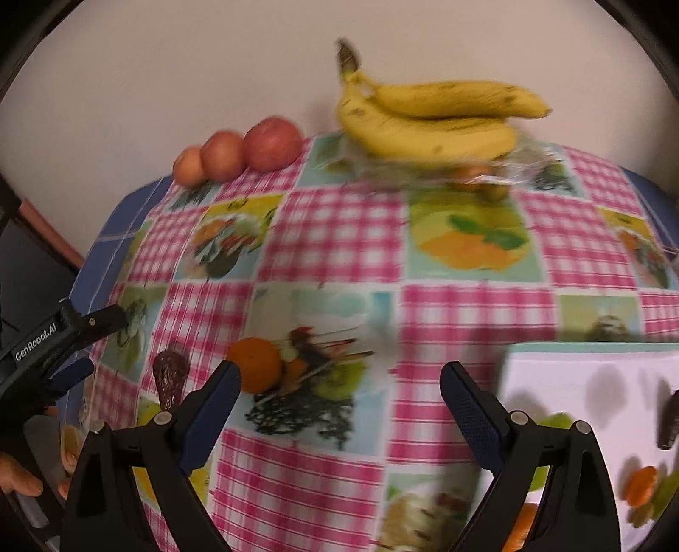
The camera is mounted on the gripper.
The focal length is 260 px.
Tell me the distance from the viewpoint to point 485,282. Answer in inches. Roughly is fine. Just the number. 7
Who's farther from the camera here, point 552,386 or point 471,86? point 471,86
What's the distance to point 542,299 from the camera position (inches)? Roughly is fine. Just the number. 6
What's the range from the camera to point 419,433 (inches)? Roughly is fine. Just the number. 6
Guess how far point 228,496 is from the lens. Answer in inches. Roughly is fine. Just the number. 6
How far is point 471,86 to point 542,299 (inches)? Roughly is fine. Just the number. 7
